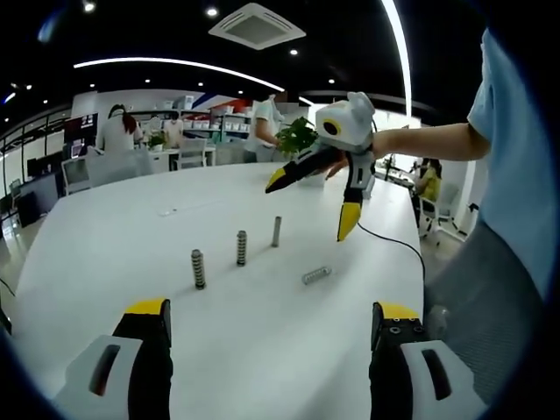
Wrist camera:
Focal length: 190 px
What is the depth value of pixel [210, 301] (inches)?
8.0

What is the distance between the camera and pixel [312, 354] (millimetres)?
148

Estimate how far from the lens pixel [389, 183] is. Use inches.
61.7

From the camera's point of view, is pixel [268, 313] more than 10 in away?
No.

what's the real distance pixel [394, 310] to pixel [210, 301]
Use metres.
0.206

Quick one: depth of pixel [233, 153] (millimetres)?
2986

